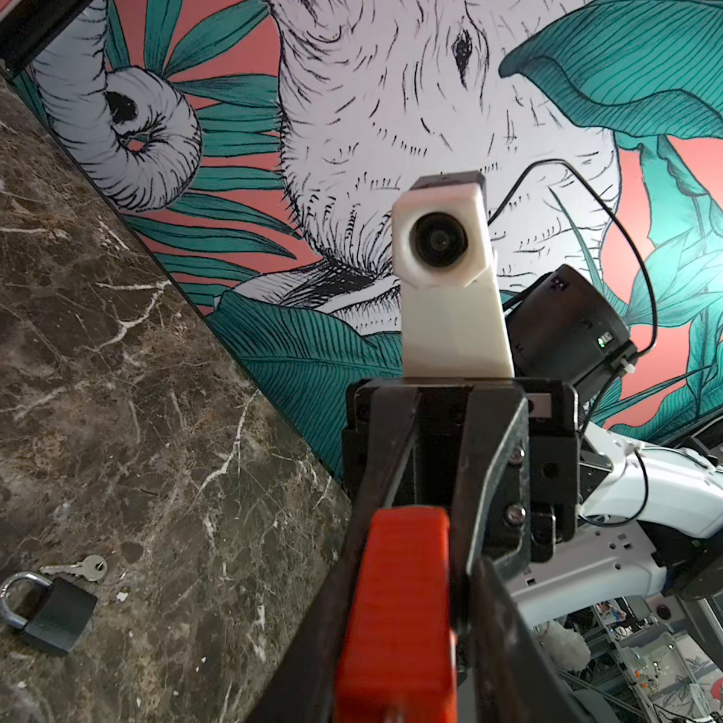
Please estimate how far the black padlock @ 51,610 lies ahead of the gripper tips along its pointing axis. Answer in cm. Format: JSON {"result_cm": 9}
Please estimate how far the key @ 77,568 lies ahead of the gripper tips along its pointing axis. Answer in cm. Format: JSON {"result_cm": 12}
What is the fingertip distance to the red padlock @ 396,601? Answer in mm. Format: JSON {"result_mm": 16}
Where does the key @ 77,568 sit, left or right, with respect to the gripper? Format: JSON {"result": "left"}
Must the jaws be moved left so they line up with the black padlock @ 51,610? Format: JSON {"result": true}
